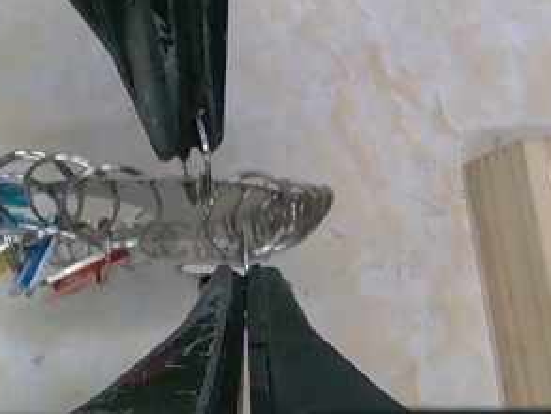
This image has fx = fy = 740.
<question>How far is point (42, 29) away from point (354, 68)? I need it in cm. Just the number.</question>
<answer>15.8</answer>
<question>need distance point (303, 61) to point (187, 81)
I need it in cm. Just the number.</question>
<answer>23.3</answer>
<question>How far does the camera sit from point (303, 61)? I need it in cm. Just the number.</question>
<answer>37.7</answer>
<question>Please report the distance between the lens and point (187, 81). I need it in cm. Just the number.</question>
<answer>15.2</answer>
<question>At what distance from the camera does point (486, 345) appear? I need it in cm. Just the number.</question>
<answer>38.0</answer>
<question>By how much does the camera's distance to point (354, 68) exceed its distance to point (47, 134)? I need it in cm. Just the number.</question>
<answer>6.2</answer>
